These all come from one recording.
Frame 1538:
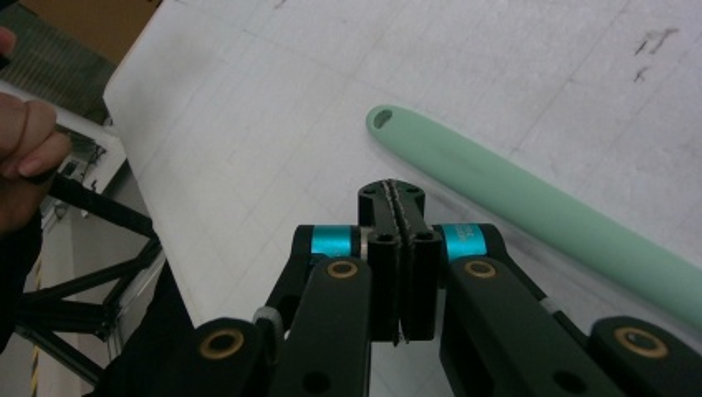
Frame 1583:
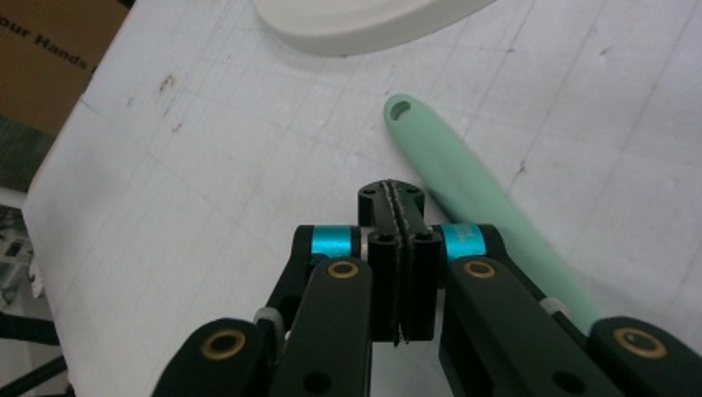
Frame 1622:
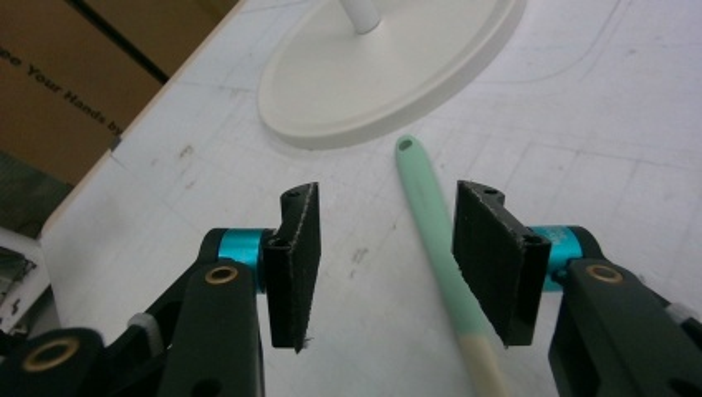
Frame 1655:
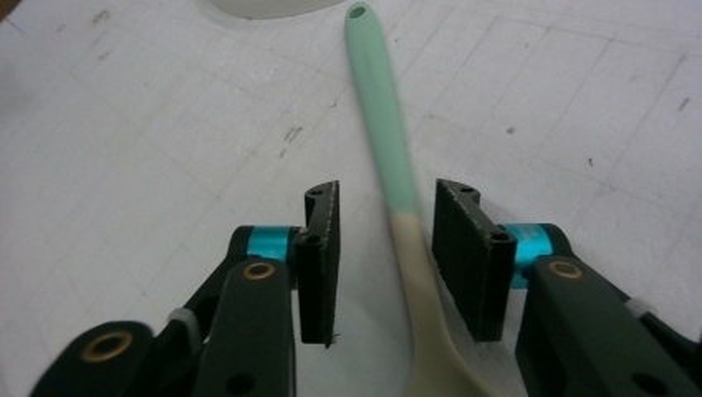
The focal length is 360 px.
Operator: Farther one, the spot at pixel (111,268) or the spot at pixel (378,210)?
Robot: spot at pixel (111,268)
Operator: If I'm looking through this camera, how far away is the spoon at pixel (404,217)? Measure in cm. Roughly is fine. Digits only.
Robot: 11
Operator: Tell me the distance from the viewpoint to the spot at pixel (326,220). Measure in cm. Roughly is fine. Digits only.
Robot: 8
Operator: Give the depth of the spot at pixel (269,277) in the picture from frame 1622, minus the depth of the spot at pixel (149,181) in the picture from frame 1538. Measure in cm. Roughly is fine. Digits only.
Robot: -16
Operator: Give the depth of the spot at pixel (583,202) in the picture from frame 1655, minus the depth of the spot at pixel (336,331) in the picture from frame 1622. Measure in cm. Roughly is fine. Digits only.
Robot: -6
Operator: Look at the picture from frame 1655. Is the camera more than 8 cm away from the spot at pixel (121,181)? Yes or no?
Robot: Yes.
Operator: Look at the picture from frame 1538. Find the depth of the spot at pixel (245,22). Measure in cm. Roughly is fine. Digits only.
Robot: 23
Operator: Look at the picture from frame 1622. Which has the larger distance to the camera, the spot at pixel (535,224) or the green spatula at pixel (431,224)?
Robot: green spatula at pixel (431,224)
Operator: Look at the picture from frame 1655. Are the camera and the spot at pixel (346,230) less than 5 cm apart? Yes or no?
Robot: No.
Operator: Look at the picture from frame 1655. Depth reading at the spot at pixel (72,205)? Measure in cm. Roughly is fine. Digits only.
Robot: 19
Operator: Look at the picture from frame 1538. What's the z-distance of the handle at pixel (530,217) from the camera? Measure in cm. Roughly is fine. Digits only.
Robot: 9
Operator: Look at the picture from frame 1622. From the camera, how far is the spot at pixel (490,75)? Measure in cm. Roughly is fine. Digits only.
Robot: 19
